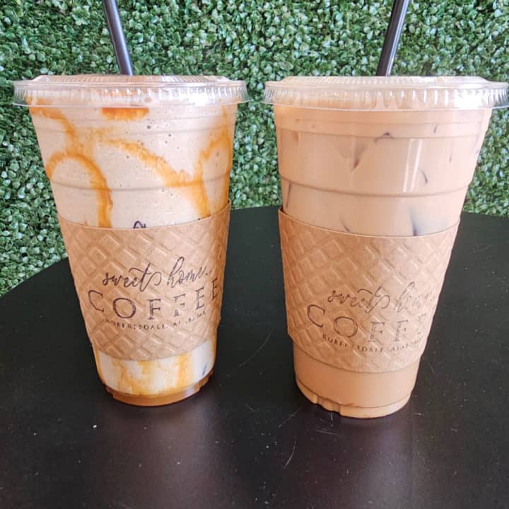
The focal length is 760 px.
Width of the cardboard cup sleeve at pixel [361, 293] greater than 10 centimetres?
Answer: Nope
